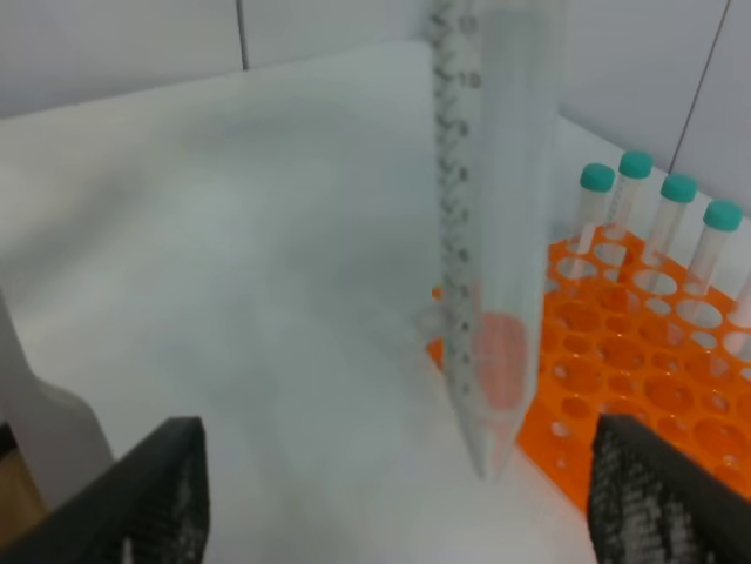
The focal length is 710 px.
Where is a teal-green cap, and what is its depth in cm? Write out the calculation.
Pixel: (723, 216)
Edges: (719, 230), (728, 201)
Apparent size = √((728 − 719)² + (230 − 201)²) = 30 px
Actual size ≈ 1.9 cm
Depth = focal length × actual size / apparent size = 710 × 1.9 / 30 = 45.0 cm
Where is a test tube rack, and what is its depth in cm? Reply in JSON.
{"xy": [637, 347], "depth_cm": 42.0}
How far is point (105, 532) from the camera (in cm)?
8.3
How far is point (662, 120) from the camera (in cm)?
71.3
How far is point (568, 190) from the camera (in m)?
0.663
